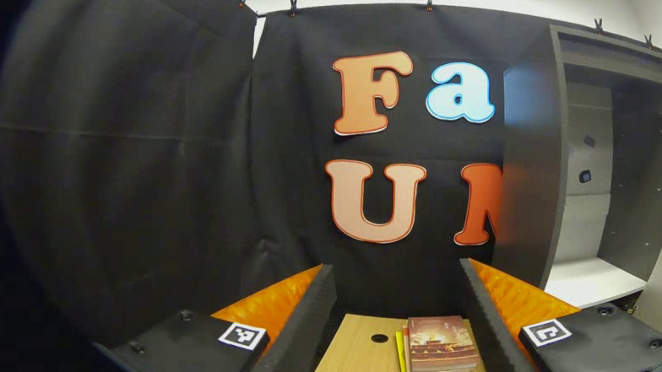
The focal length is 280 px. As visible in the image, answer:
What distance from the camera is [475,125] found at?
76.0 centimetres

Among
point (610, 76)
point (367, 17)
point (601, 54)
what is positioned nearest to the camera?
point (601, 54)

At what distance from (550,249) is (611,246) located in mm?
462

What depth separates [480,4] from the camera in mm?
705

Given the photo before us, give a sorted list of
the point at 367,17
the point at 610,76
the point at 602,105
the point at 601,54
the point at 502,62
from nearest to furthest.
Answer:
the point at 601,54, the point at 610,76, the point at 602,105, the point at 502,62, the point at 367,17

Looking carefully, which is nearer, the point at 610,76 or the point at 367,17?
the point at 610,76

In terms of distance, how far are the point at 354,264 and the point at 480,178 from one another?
56.6 centimetres

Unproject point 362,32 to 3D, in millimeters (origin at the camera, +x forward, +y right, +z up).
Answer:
(833, 90, 632)

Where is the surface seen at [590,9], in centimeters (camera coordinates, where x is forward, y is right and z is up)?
(52.9, 117.8, 90.9)

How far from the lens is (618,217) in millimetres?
437

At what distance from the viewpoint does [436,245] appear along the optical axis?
849mm

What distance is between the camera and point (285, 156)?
962 millimetres

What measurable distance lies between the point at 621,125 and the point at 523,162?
1.340 feet

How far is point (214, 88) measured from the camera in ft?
2.410

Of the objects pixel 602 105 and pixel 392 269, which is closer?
pixel 602 105

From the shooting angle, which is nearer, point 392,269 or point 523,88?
point 523,88

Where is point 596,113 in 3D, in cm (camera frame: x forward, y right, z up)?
(47.0, 76.1, 20.8)

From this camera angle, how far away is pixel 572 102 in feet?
1.616

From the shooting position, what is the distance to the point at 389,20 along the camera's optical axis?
80.1 centimetres

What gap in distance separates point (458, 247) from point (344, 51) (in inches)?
34.95

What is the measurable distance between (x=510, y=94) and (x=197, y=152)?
0.879m

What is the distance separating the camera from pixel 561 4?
58.7 cm

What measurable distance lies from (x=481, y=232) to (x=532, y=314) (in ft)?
2.746
